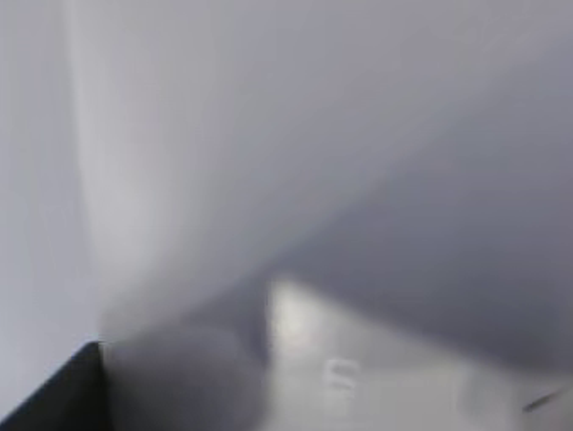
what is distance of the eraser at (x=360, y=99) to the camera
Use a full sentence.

In this image, the depth of the eraser at (x=360, y=99) is roughly 7.9 centimetres.

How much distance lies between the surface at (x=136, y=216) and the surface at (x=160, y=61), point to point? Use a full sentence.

The vector from the surface at (x=136, y=216) to the surface at (x=160, y=61) has a length of 1.7 centimetres.

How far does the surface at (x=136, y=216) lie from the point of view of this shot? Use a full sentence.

From where the picture was taken, the surface at (x=136, y=216) is about 9.0 centimetres away.

